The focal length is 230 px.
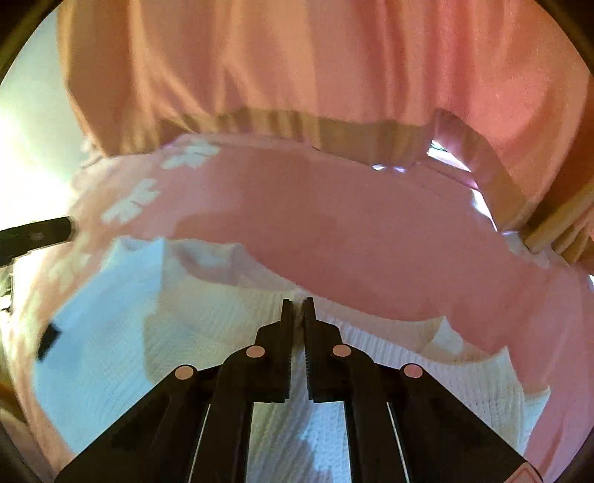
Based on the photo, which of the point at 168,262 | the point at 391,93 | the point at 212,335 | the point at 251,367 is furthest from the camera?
the point at 391,93

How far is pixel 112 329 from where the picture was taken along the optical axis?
0.121 metres

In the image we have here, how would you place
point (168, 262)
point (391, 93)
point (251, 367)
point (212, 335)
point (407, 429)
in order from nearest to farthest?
point (407, 429)
point (251, 367)
point (212, 335)
point (168, 262)
point (391, 93)

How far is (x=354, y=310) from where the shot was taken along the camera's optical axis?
0.501ft

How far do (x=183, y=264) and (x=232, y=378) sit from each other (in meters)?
0.121

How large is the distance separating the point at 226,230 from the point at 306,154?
6.10 inches

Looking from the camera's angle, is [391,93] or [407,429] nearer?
[407,429]

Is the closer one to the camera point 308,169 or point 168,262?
point 168,262

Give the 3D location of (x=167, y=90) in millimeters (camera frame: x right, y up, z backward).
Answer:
(-240, 295, -297)

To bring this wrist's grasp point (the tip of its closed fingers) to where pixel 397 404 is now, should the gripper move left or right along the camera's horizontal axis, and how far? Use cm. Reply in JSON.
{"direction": "right", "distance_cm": 3.3}

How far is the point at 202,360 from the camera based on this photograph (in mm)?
116

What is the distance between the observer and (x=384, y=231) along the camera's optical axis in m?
0.198

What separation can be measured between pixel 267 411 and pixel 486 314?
0.617ft

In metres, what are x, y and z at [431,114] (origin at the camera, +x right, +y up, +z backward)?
(0.188, 0.189, -0.238)

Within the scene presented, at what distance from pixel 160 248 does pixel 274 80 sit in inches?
11.06

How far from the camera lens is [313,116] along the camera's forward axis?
11.71 inches

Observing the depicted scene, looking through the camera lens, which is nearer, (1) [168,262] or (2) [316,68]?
(1) [168,262]

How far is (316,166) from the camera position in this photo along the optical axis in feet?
0.859

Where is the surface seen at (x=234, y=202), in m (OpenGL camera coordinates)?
(-0.064, 0.048, -0.221)

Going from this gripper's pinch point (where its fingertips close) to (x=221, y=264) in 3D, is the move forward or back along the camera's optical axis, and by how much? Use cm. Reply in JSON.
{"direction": "forward", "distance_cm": 3.6}

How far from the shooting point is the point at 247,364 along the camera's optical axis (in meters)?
0.072

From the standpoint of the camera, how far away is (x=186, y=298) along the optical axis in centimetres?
14.3

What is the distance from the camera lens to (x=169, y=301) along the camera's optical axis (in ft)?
0.461

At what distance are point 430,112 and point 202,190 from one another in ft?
1.036

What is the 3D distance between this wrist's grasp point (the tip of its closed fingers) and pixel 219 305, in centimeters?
5.2

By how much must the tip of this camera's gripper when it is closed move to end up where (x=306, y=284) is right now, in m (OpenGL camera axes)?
(0.006, 0.011, -0.036)

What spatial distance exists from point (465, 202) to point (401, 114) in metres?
0.146
